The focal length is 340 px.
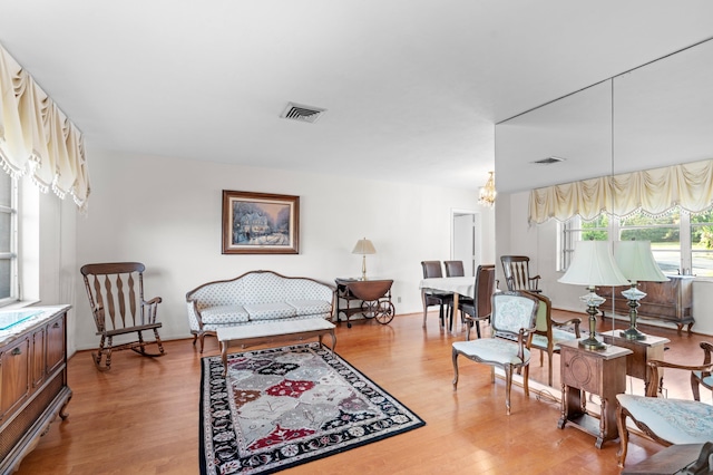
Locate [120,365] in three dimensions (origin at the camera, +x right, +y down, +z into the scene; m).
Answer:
(-2.32, 1.25, 3.36)

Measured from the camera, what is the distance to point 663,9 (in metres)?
1.55

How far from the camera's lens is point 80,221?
151 inches

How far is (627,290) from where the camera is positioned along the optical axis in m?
2.18

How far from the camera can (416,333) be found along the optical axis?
4.55 metres

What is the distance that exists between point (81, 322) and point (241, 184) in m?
2.38

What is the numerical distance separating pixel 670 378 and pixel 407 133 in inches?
104

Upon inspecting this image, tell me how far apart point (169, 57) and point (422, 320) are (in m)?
4.65

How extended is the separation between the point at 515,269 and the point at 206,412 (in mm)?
2731

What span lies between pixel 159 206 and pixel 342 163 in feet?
7.63

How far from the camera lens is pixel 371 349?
3854 mm

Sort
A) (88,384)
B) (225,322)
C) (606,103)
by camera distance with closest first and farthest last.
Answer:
1. (606,103)
2. (88,384)
3. (225,322)

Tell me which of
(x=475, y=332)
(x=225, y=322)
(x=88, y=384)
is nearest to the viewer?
(x=88, y=384)

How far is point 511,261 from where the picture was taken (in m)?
3.12

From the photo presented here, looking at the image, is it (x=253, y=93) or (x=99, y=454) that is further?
(x=253, y=93)

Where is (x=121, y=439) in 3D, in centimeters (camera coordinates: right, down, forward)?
(-142, 123, 207)

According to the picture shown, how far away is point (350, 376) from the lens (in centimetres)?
303

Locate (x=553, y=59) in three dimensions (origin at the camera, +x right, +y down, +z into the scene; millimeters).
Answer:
(1154, -1043, 2004)

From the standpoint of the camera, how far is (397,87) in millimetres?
2359

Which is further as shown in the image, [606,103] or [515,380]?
[515,380]

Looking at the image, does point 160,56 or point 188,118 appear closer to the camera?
point 160,56

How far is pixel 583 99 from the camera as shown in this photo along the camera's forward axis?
2.43 meters

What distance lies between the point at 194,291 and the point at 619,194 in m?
4.36
